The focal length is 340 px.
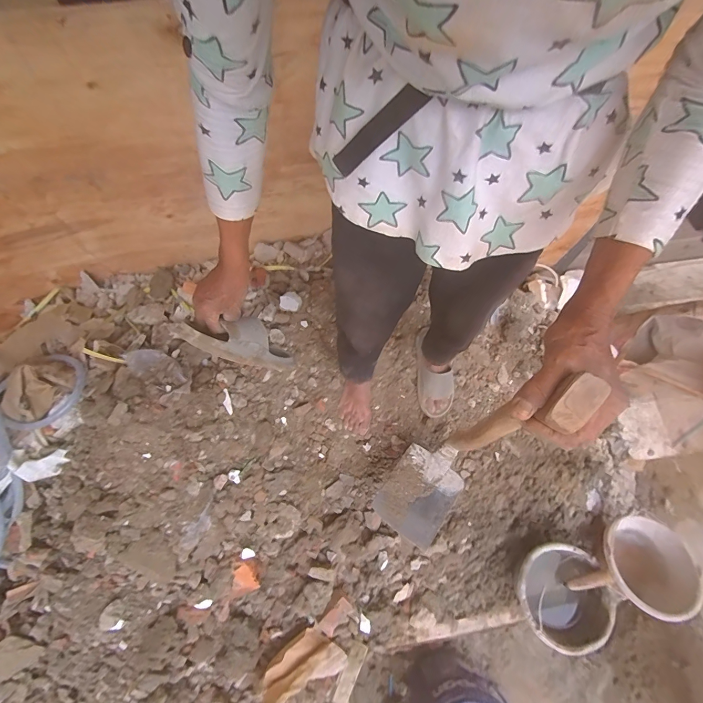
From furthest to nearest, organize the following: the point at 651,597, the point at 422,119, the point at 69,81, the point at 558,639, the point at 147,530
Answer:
the point at 651,597
the point at 558,639
the point at 147,530
the point at 69,81
the point at 422,119

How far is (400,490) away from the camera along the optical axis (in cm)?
86.9

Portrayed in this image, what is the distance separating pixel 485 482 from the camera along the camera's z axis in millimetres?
1062

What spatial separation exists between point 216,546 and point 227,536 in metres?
0.040

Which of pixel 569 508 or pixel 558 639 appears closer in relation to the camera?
pixel 558 639

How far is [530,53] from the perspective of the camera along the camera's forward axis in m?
0.228

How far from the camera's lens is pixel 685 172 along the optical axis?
0.282m

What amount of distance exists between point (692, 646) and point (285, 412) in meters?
1.452

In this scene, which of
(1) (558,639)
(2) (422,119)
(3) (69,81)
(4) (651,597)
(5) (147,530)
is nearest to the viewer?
(2) (422,119)

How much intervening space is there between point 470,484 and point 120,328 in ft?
3.914

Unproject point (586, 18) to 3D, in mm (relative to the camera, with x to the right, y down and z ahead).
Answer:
(136, -192, 199)

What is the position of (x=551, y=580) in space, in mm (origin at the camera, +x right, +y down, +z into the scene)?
(586, 669, 1007)

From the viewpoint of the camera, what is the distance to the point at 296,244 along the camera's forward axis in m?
1.151

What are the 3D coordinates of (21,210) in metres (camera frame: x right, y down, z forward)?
(-0.848, -0.362, 0.886)

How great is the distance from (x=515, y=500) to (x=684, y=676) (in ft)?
2.541

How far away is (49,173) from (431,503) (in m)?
1.236

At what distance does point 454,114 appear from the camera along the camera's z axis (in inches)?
12.61

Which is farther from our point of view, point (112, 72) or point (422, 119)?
point (112, 72)

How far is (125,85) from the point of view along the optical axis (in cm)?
72.7

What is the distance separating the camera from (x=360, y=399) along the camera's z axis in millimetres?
1025

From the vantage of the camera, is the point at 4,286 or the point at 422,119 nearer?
the point at 422,119

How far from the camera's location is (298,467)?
0.948 meters

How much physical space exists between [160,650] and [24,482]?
547 mm
